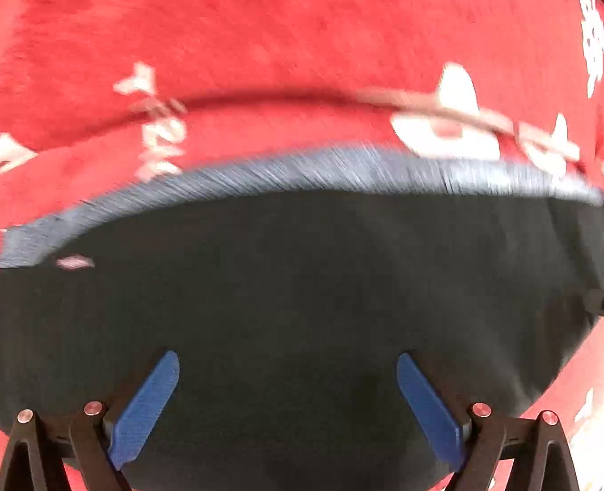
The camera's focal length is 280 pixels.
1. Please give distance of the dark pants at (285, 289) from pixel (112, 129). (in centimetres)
Estimated: 18.8 cm.
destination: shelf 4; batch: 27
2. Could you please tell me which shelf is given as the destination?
The destination given is shelf 4.
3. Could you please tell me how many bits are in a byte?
Eight bits
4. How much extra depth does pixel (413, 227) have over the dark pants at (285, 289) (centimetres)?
2.4 cm farther.
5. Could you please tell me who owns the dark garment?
I'm sorry, but the photo doesn't show who owns it.
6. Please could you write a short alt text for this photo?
A gripper with blue pads reaches over a black garment with a grey band, lying on a red patterned cloth.
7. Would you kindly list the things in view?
Black garment, red patterned cloth, thin brown cord-like item, gripper fingers
